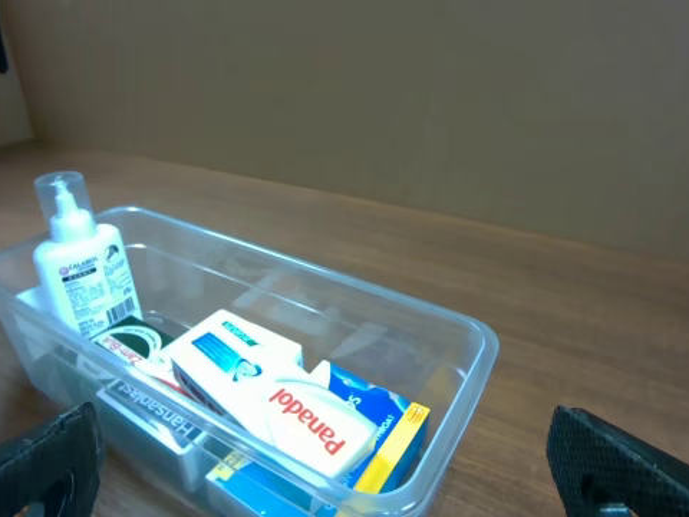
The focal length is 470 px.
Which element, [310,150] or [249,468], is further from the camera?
[310,150]

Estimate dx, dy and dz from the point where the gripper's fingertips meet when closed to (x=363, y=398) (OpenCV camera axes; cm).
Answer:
(1.4, 5.4, 19.9)

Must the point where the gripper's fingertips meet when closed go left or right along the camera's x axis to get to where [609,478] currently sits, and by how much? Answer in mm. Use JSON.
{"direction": "right", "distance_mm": 46}

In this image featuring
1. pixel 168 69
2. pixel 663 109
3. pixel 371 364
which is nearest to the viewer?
pixel 371 364

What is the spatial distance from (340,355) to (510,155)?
0.365 metres

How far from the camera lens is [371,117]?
0.615m

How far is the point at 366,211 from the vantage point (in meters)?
0.636

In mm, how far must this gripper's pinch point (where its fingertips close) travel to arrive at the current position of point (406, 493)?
87

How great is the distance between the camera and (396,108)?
595 mm

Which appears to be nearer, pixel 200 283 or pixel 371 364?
pixel 371 364

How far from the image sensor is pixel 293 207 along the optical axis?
2.116 feet

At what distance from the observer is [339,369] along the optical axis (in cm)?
31.9

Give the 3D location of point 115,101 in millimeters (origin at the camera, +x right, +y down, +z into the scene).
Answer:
(-397, -273, 796)

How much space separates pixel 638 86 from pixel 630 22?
6.3cm

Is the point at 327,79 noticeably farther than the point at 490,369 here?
Yes

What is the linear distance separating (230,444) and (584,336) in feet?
1.119

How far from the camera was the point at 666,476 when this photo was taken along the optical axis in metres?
0.066

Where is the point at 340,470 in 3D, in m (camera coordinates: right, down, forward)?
(-0.002, 0.102, 0.225)

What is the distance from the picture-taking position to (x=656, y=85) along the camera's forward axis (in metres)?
0.471

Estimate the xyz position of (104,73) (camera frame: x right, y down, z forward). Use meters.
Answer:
(-0.409, -0.314, 0.779)

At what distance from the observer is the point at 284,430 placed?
0.782ft

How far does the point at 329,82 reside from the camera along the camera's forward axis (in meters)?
0.617

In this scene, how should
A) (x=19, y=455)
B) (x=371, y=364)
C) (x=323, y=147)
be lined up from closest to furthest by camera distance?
(x=19, y=455), (x=371, y=364), (x=323, y=147)

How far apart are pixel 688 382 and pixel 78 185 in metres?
0.479

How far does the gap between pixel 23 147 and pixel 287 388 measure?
889 millimetres

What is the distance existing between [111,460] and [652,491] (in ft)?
0.991

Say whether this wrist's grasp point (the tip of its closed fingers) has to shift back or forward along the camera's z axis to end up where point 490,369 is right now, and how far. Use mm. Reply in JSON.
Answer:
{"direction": "forward", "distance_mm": 131}
